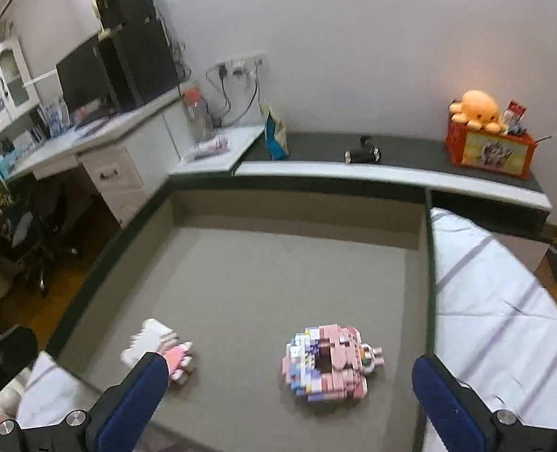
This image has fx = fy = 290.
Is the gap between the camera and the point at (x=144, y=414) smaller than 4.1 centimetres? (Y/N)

N.

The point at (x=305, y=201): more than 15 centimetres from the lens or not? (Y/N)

Y.

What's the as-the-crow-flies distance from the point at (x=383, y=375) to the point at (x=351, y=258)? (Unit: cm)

11.2

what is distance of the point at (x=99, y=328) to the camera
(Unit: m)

0.226

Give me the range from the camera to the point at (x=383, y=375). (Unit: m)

0.169

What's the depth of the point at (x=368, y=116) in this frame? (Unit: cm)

112.4

